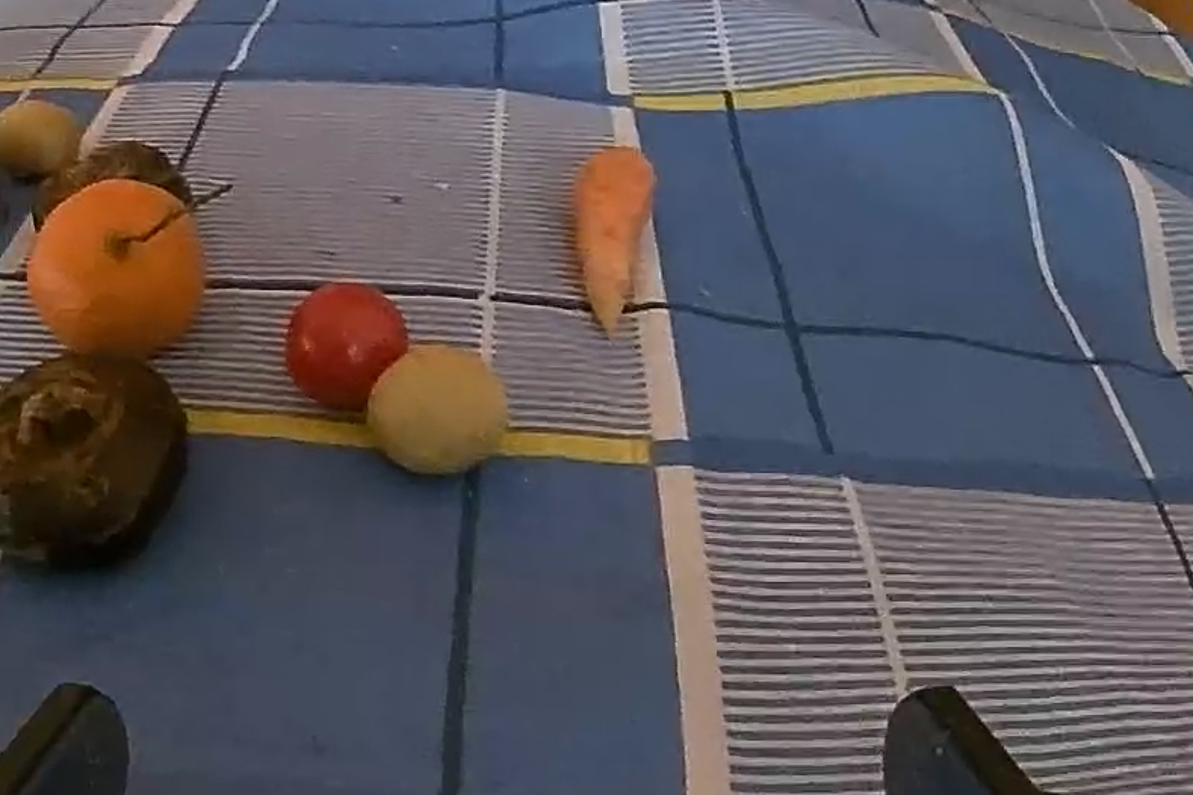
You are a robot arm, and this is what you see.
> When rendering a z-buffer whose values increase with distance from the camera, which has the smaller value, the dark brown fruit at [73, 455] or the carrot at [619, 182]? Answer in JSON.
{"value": "the dark brown fruit"}
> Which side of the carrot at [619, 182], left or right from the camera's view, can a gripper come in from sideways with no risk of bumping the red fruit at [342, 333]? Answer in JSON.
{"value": "right"}
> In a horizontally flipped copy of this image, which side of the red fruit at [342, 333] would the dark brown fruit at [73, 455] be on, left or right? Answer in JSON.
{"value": "right"}
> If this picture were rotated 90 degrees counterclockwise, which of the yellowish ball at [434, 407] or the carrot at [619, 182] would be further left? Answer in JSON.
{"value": "the carrot"}
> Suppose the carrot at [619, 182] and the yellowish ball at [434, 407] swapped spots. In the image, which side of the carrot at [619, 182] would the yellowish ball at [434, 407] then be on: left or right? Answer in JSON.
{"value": "right"}
